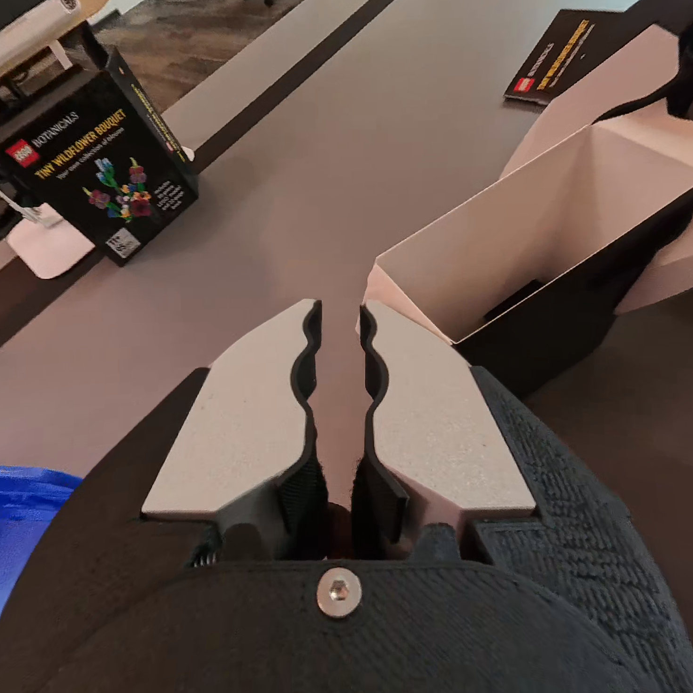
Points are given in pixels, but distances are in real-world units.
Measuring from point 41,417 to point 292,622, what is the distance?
0.36 m

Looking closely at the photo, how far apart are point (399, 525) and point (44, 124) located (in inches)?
15.22

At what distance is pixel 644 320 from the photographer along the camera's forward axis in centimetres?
22.5

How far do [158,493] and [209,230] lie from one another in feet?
1.17

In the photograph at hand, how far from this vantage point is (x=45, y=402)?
0.32 meters

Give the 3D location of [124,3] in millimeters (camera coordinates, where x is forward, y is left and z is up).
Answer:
(3481, 2123, 3297)

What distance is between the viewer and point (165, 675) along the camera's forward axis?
0.143ft

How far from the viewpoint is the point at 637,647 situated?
4.9cm

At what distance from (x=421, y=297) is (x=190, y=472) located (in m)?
0.12

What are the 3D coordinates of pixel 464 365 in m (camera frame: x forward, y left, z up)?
(0.095, -0.030, -0.005)

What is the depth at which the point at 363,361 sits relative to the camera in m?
0.26

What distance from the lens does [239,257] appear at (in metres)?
0.34

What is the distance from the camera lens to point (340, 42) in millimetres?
506

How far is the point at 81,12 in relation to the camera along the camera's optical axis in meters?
0.35

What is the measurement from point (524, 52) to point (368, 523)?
47.2 centimetres

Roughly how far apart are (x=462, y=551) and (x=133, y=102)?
42.2cm

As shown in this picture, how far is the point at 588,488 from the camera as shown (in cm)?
6.8

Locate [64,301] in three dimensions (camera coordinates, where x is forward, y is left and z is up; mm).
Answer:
(379, 286, 46)
